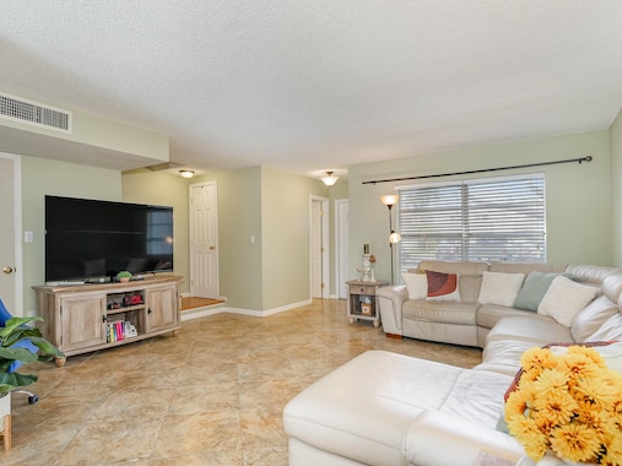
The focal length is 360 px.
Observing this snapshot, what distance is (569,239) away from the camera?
14.2 feet

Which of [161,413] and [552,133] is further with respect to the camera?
[552,133]

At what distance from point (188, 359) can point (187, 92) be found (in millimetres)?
2537

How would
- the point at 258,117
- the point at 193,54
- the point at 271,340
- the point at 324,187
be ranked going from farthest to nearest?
the point at 324,187 > the point at 271,340 > the point at 258,117 > the point at 193,54

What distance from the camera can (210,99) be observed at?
3.06 m

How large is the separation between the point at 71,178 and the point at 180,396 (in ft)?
9.81

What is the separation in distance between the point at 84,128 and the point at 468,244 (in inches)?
183

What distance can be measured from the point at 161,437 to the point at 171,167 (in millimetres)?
4469

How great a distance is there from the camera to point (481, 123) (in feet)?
12.7

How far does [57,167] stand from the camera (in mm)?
4006

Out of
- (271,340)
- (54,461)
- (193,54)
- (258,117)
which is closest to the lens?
(54,461)

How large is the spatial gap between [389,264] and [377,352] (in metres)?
3.23

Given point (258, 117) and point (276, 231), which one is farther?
point (276, 231)

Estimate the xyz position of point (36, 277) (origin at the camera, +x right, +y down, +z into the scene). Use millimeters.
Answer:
(-3038, 495, 3828)

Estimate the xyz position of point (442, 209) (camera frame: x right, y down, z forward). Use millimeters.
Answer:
(1810, -329, 5085)

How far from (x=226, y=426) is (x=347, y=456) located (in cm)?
113

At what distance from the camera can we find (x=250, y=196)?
228 inches

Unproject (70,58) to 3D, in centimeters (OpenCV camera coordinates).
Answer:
(-159, -115, 233)

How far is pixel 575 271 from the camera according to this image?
12.6ft

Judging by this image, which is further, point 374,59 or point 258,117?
point 258,117

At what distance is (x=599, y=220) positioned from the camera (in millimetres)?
4219

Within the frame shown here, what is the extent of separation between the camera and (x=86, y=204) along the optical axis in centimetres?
391

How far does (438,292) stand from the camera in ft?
14.1
